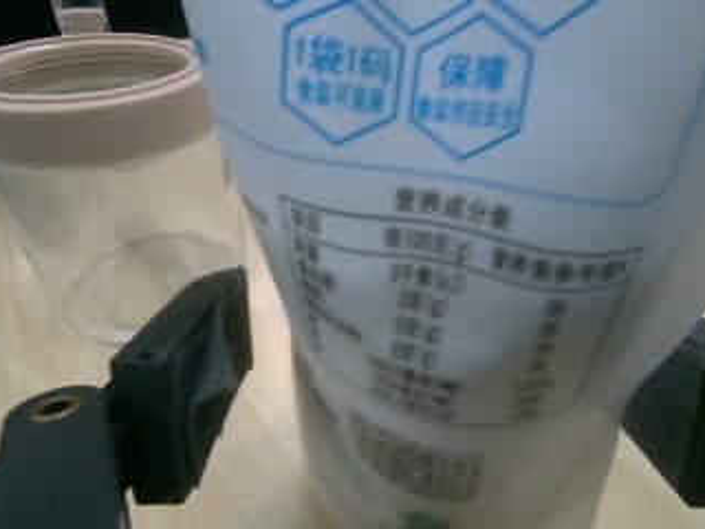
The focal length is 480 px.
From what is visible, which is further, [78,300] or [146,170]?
[78,300]

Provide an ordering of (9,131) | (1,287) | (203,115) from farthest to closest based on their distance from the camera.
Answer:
(1,287) → (203,115) → (9,131)

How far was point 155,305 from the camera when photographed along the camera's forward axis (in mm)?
174

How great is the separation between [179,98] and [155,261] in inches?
2.18

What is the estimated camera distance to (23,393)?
16.6 centimetres

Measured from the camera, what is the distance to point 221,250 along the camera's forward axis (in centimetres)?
18.2

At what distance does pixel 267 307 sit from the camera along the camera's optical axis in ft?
0.651

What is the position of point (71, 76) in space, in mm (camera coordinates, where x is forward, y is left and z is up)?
(176, 101, 68)

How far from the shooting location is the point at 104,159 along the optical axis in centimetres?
13.6

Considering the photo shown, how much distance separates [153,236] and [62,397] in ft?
0.336

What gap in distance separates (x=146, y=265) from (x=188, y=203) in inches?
1.01

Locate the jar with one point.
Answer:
(91, 166)

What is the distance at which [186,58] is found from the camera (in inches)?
6.52

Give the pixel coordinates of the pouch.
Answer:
[476, 221]

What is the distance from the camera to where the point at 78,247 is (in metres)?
0.157

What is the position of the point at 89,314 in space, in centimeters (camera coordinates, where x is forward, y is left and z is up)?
(17.4, 9.4, -1.8)

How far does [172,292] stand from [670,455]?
0.505 feet

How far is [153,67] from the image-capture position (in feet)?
0.587

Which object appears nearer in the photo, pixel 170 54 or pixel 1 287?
pixel 170 54
